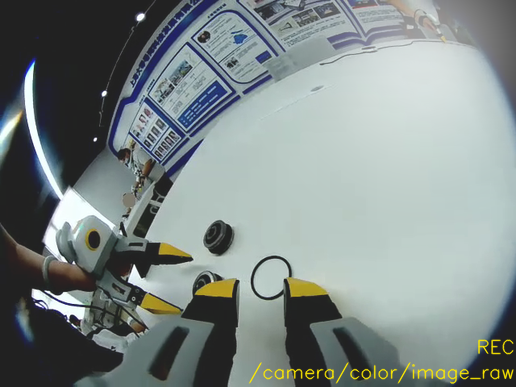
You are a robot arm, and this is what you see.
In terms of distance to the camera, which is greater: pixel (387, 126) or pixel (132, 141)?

Pixel (132, 141).

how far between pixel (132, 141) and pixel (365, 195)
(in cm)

Around 409.9 centimetres.

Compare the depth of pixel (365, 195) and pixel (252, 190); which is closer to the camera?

Pixel (365, 195).

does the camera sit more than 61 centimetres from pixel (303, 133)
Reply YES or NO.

NO.

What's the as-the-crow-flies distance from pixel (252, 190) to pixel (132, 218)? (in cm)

Around 206.5 centimetres.

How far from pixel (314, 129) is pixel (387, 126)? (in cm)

Around 12.1 centimetres.

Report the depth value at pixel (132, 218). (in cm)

Around 161.0 centimetres.

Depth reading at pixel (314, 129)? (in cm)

Around 25.4 centimetres.

